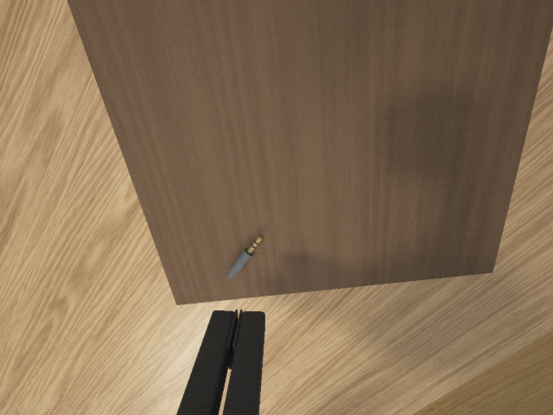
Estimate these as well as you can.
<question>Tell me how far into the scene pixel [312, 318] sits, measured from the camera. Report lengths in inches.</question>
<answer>7.2</answer>
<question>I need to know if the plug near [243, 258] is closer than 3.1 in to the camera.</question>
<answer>No</answer>
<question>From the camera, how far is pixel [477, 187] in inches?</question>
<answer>5.7</answer>
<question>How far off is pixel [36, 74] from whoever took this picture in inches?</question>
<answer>4.8</answer>
